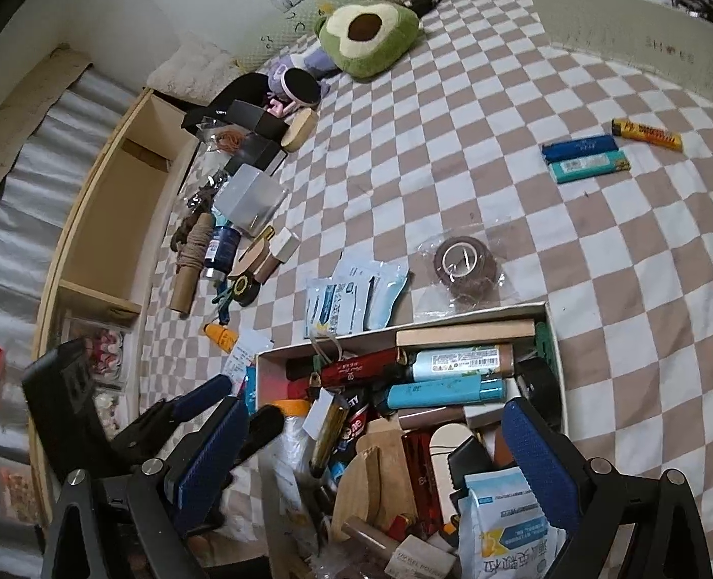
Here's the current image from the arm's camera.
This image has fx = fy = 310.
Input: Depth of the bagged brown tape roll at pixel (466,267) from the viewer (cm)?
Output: 23.3 cm
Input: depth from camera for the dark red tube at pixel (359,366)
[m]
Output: 0.231 m
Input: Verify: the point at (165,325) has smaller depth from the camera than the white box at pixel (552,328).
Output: no
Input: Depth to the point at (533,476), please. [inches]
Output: 2.9 in
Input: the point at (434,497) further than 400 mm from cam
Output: no
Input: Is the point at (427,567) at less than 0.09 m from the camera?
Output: no
